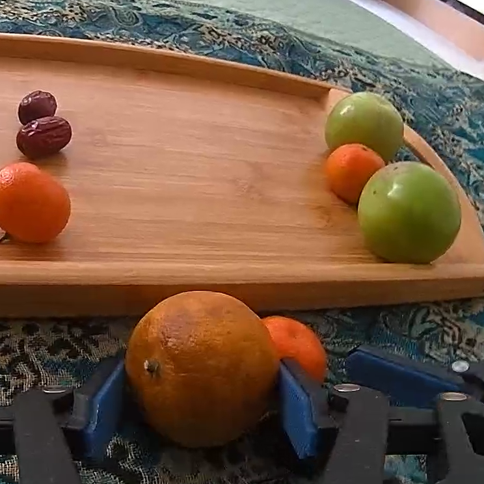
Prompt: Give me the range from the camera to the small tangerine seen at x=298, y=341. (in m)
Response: about 0.179m

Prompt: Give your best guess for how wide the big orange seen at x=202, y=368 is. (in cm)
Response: about 4.6cm

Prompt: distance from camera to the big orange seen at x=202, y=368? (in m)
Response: about 0.130m

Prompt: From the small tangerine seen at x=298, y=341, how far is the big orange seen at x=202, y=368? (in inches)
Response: about 2.4in

